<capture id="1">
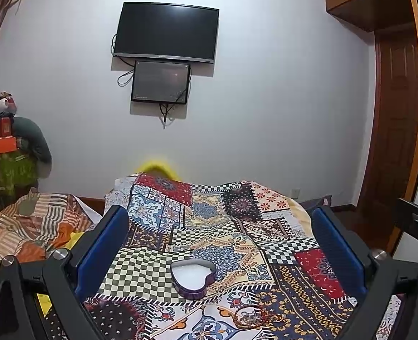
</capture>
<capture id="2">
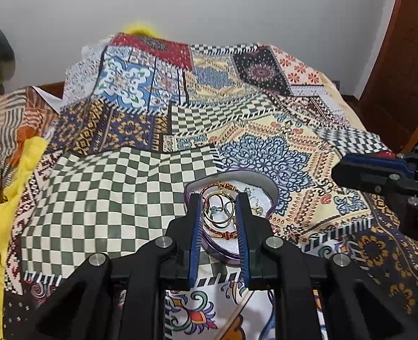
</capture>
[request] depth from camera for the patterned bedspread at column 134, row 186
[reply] About 25.4 centimetres
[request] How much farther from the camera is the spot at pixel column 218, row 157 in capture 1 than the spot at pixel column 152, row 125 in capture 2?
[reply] 132.7 centimetres
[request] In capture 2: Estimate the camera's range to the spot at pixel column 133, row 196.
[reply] About 24.3 centimetres
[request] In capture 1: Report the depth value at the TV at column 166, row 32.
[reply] About 131.2 centimetres
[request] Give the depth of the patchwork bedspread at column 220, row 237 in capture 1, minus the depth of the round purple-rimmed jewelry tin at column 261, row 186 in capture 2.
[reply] 38.4 centimetres
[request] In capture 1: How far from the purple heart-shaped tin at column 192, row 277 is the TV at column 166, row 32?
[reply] About 149.9 centimetres
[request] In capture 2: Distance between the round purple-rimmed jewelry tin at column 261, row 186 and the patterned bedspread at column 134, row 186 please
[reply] About 14.8 centimetres
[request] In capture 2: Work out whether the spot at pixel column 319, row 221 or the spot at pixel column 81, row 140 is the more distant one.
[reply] The spot at pixel column 81, row 140
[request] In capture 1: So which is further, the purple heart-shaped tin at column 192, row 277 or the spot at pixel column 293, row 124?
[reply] The spot at pixel column 293, row 124
